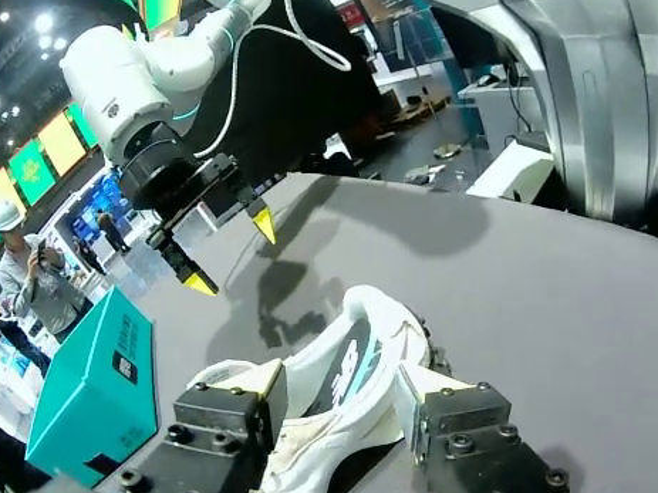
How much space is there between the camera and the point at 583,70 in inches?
12.37

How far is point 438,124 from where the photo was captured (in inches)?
120.57

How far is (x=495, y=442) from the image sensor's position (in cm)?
6.0

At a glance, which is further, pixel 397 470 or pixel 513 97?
pixel 513 97

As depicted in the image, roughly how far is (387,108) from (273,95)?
6.156ft

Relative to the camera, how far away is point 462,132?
2.58 metres

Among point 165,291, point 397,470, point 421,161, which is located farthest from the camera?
point 421,161

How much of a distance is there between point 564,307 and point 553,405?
100 millimetres

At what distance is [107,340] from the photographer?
1.322 feet

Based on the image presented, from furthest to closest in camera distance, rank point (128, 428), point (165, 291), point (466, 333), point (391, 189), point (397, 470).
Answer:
point (165, 291)
point (391, 189)
point (128, 428)
point (466, 333)
point (397, 470)

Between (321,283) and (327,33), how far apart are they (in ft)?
8.59

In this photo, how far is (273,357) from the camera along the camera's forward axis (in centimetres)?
36.9

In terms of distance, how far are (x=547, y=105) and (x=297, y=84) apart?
6.984 ft

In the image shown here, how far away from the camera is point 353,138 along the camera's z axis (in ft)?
10.31

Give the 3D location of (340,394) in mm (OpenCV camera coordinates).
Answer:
(7, 107, 199)

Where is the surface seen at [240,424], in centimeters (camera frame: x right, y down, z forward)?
(-2.4, 4.6, 6.7)

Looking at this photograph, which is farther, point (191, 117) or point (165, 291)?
point (165, 291)

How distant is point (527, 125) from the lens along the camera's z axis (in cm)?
86.7

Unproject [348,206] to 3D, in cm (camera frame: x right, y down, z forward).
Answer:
(3.9, -8.0, 60.2)

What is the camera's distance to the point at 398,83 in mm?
3909

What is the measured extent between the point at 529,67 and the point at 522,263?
494mm

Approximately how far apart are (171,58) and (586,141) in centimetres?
73.3
